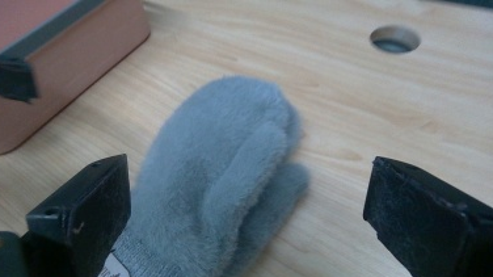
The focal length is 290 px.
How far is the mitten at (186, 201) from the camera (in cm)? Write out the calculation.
Actual size ≈ 10.7 cm
Opposite edges: (139, 173), (262, 247)
Apparent size = √((262 - 139)² + (247 - 173)²) = 144 px
Distance = focal length × actual size / apparent size = 290 × 10.7 / 144 = 21.5 cm
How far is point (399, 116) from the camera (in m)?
0.260
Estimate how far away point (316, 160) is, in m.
0.245
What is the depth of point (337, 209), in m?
0.219
